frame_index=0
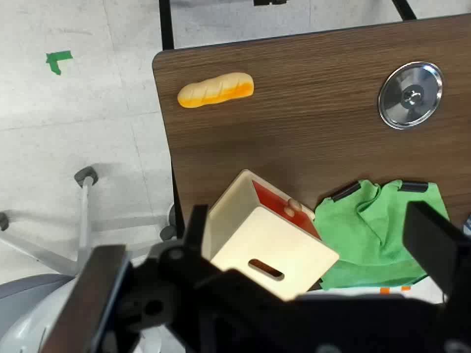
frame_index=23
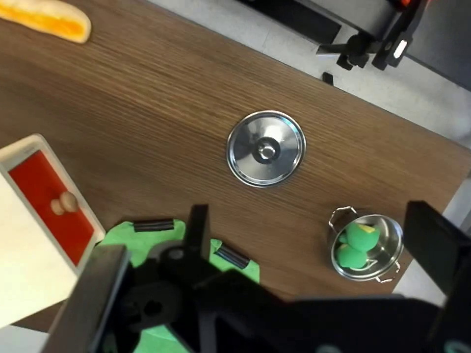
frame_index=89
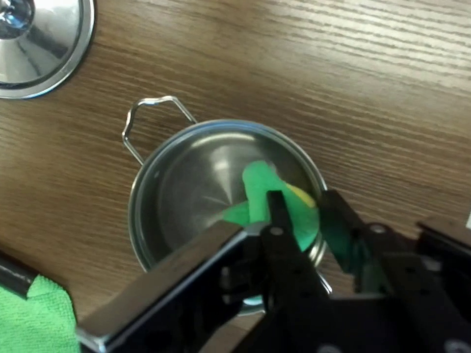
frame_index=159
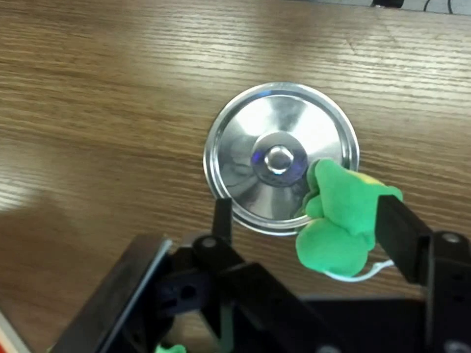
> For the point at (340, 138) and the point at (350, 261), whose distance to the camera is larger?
The point at (340, 138)
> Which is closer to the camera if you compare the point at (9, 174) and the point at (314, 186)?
The point at (314, 186)
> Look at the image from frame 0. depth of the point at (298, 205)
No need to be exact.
0.6 meters
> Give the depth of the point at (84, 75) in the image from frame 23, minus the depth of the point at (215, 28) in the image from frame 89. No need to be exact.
0.2 meters
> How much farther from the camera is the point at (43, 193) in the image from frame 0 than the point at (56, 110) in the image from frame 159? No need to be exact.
1.2 meters
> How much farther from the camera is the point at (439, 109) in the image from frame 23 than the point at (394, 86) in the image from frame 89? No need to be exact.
1.0 meters
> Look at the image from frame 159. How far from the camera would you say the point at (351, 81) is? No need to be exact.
0.2 meters
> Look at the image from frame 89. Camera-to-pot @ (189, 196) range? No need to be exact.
0.2 meters
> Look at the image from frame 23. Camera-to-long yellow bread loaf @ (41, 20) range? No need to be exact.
0.4 meters
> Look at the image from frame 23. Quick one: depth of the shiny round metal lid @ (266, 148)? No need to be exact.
0.4 meters
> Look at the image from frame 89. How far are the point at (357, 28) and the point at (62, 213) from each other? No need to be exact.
0.2 meters
